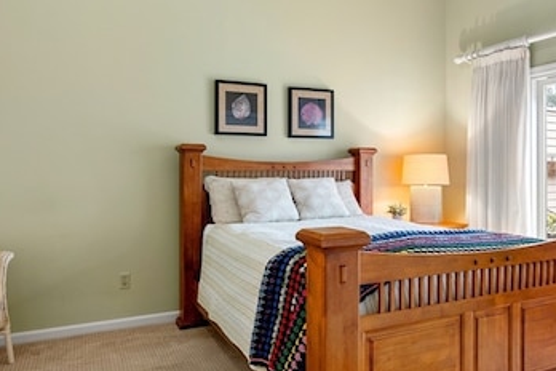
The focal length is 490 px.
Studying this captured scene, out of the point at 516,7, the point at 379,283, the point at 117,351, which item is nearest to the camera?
the point at 379,283

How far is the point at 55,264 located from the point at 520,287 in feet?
9.34

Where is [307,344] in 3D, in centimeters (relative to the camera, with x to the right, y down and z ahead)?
(10, 52, 163)

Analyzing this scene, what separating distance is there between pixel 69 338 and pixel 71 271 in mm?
440

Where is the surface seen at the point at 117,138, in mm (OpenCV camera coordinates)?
(-1100, -330, 3498)

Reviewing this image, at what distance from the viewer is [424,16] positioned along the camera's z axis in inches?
179

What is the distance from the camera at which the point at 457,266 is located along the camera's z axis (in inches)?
72.4

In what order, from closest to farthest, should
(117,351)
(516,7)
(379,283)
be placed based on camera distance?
(379,283)
(117,351)
(516,7)

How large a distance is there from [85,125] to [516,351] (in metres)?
2.91

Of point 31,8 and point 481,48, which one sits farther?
point 481,48

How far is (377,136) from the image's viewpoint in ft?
14.3

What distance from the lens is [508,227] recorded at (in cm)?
388

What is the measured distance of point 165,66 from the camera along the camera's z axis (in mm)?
3594

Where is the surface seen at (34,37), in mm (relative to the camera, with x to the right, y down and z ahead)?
(-1557, -957, 3281)

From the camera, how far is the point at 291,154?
4.03m

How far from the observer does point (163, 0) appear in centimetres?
358

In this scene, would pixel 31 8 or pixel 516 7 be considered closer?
pixel 31 8

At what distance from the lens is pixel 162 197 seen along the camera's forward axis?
12.0 feet

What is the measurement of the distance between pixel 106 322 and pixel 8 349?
0.67 meters

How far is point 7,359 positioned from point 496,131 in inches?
152

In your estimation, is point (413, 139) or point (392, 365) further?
point (413, 139)

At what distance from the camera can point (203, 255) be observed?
347 centimetres

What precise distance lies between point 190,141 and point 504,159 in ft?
8.32
